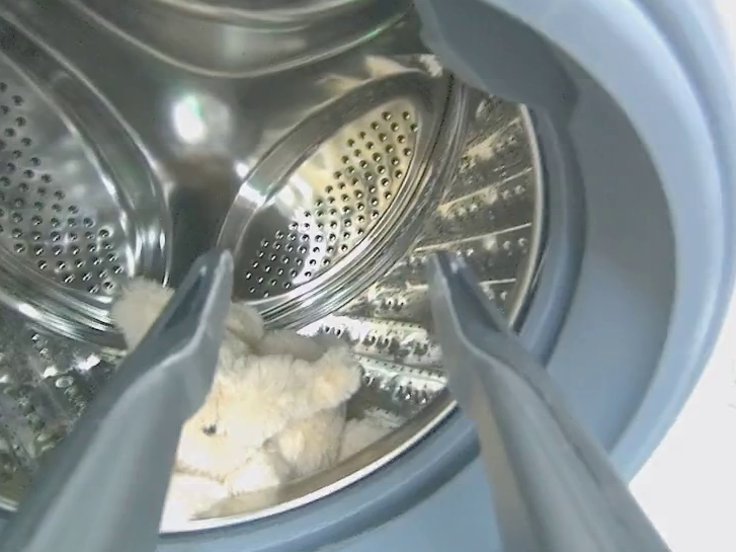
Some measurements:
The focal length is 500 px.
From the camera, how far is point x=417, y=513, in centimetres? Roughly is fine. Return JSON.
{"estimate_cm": 29}
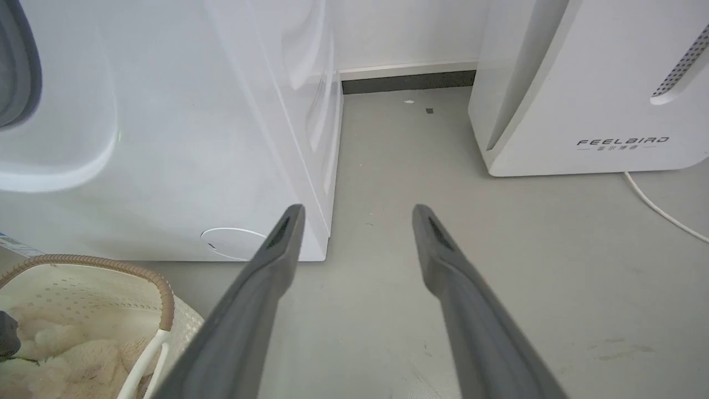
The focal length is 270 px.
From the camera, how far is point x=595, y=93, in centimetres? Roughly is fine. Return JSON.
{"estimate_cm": 35}
